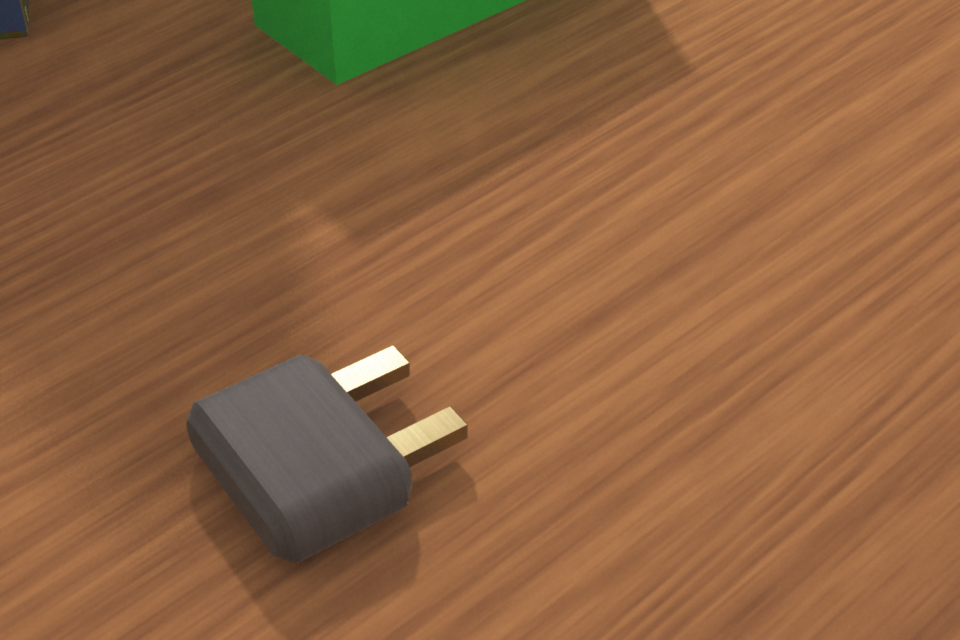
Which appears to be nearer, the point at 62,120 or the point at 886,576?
the point at 886,576

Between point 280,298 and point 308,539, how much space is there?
0.263 ft

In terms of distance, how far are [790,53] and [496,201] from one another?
105 millimetres

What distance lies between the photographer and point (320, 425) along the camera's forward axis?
0.995 feet

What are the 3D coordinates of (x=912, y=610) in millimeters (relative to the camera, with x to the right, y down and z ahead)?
(81, 54, 286)

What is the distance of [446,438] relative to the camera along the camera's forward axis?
0.309m

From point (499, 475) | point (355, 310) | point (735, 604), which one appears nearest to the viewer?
point (735, 604)

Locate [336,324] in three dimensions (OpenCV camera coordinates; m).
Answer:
(-0.032, 0.001, 0.346)

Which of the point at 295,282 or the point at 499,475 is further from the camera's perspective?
the point at 295,282

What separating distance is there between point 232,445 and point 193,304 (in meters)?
0.062

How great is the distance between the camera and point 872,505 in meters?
0.305

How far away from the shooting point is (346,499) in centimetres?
29.1

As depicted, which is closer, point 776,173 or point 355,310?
point 355,310

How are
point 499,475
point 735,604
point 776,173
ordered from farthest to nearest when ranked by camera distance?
point 776,173 → point 499,475 → point 735,604

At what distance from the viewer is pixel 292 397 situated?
1.014 ft

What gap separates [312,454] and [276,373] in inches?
0.96

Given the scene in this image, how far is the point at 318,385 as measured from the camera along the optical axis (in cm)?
31.1

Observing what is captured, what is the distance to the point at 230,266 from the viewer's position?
14.22 inches

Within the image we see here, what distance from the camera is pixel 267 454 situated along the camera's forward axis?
29.8cm

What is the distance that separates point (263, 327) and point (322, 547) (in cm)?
7.0

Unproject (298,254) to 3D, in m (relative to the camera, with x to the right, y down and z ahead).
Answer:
(-0.043, -0.016, 0.364)

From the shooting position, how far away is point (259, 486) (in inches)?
11.49

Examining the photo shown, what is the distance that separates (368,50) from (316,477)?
0.162m
